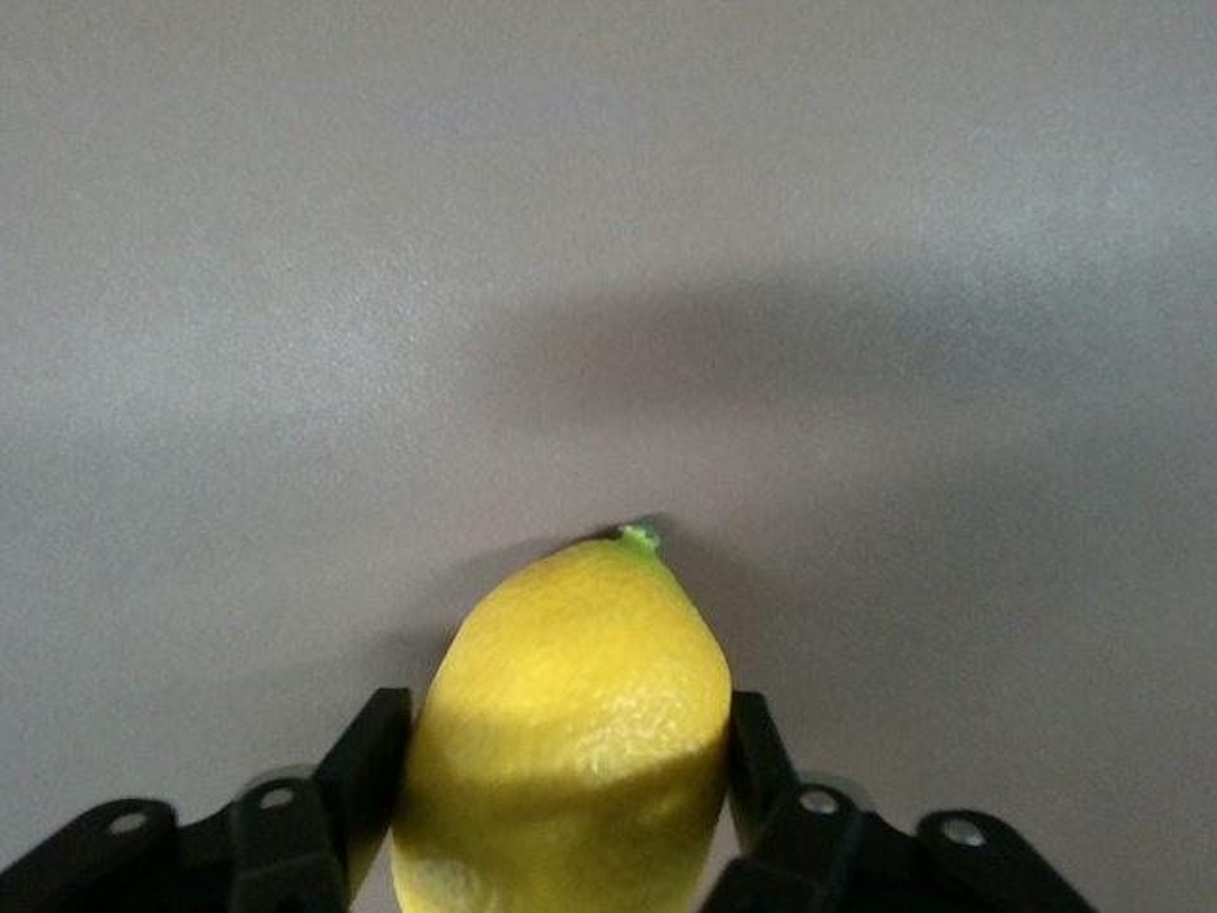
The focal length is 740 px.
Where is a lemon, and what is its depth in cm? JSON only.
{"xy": [563, 784], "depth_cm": 12.0}
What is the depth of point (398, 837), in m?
0.13
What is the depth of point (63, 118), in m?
0.16
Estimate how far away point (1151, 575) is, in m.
0.18
